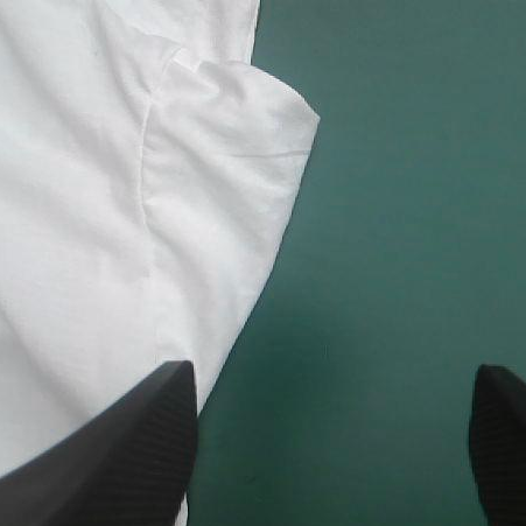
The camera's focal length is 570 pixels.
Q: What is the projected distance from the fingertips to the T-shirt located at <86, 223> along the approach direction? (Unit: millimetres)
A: approximately 161 millimetres
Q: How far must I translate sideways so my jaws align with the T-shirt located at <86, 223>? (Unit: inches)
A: left by 4.6 inches
